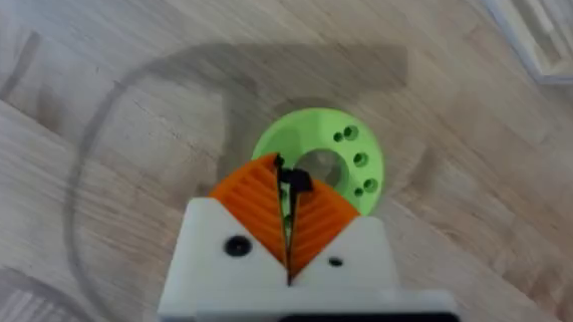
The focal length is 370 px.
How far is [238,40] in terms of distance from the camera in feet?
0.76

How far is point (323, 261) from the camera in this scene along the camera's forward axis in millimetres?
138

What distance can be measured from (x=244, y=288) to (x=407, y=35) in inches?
7.96

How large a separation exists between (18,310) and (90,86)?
0.15 m

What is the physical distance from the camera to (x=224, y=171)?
24.4 cm

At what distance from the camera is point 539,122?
10.83 inches

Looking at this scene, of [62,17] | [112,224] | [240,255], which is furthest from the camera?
[112,224]

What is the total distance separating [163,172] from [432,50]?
0.20 metres

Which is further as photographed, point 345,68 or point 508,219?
point 508,219

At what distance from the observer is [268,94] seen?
23.9 cm

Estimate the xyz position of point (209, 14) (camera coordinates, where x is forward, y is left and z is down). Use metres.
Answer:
(0.225, 0.048, -0.091)

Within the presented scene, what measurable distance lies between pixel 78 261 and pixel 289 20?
8.18 inches

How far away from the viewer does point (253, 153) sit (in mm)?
229

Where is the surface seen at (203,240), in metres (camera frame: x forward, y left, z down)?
(0.144, 0.033, 0.031)

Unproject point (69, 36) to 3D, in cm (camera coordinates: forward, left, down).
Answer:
(21.4, 12.9, -7.4)

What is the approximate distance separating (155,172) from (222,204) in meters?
0.09

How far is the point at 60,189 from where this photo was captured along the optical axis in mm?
229

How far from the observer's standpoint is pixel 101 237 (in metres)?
0.24

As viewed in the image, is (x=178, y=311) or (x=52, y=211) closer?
(x=178, y=311)

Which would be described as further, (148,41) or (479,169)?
(479,169)

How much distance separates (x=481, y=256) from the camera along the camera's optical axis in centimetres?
28.8

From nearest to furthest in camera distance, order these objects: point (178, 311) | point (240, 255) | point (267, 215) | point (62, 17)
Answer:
1. point (178, 311)
2. point (240, 255)
3. point (267, 215)
4. point (62, 17)

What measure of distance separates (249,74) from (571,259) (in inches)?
11.68
